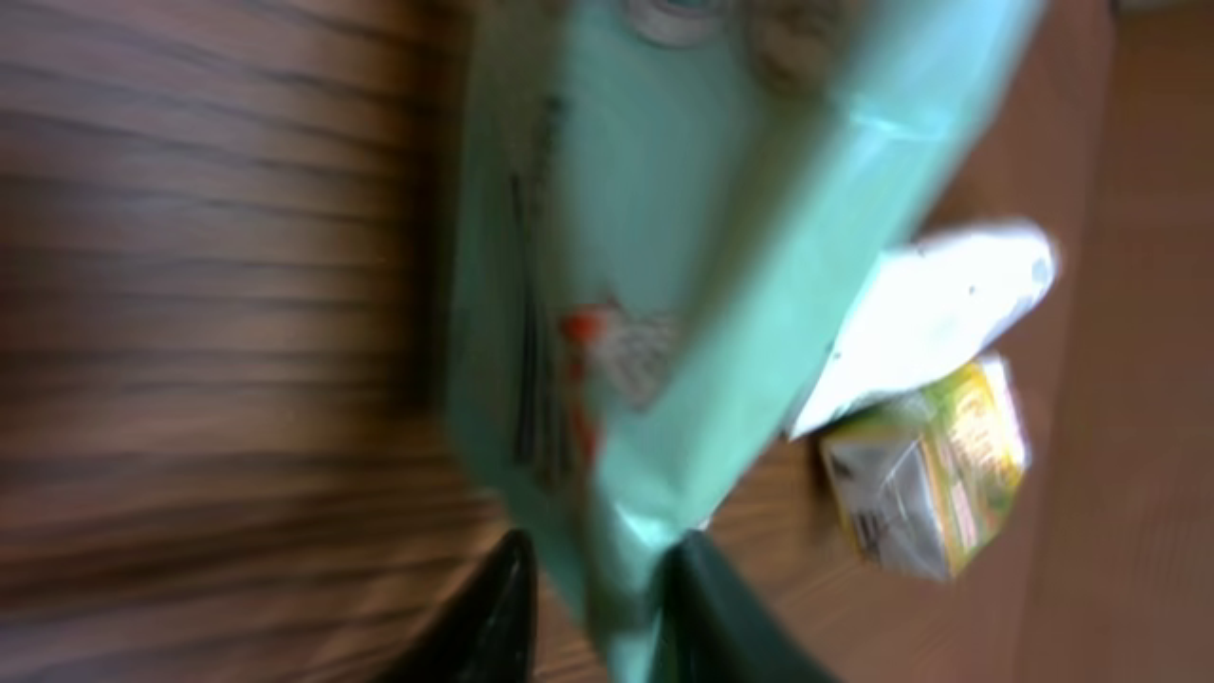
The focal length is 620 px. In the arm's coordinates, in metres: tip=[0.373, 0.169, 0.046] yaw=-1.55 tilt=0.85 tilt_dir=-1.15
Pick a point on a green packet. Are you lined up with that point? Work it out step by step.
Green packet: pixel (930, 456)
Where the gripper would land if it went straight down: (600, 564)
Error right in the picture: about 0.166 m
Error up in the picture: about -0.020 m, ignoring height (the point only appears above the landing spot because of the viewpoint)
Picture right, in the arm's axes = (cos(yaw), sin(yaw)) = (cos(-1.55), sin(-1.55)) = (0.021, -1.000)
Picture up, in the arm's axes = (-sin(yaw), cos(yaw)) = (1.000, 0.021)
Move = error right * picture right + error up * picture up = 0.166 * (0.021, -1.000) + (-0.020) * (1.000, 0.021) = (-0.017, -0.166) m
Target = tip + move = (0.373, 0.169) + (-0.017, -0.166) = (0.356, 0.003) m
Distance to move = sqrt((-0.017)^2 + (-0.166)^2) = 0.167 m
Lined up (within 0.02 m)? 0.167 >= 0.02, so no
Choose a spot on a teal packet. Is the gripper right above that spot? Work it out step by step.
Teal packet: pixel (689, 196)
Where the gripper would land if it went straight down: (600, 564)
Error right in the picture: about 0.015 m
Error up in the picture: about 0.057 m
Picture right, in the arm's axes = (cos(yaw), sin(yaw)) = (cos(-1.55), sin(-1.55)) = (0.021, -1.000)
Picture up, in the arm's axes = (-sin(yaw), cos(yaw)) = (1.000, 0.021)
Move = error right * picture right + error up * picture up = 0.015 * (0.021, -1.000) + 0.057 * (1.000, 0.021) = (0.057, -0.014) m
Target = tip + move = (0.373, 0.169) + (0.057, -0.014) = (0.430, 0.155) m
Distance to move = sqrt(0.057^2 + (-0.014)^2) = 0.059 m
Lined up (within 0.02 m)? 0.059 >= 0.02, so no
